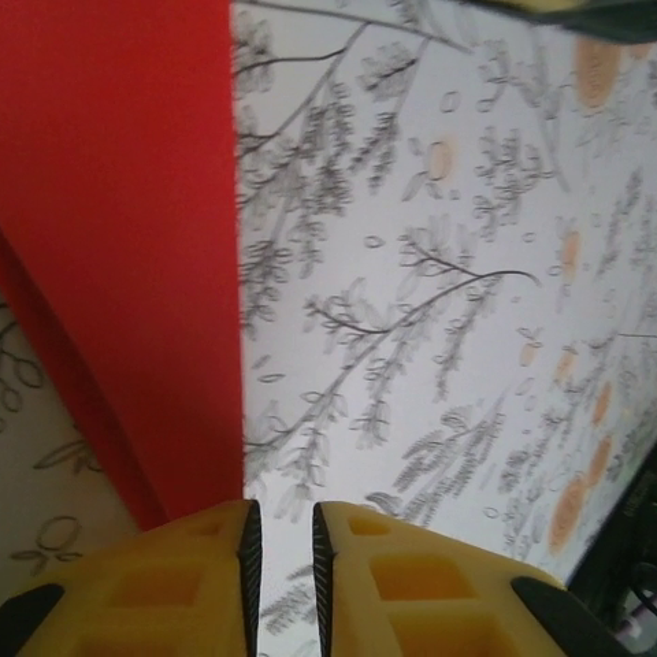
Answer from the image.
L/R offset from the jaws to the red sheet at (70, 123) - Left 2.8 centimetres
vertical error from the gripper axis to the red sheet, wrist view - Up 6.6 centimetres
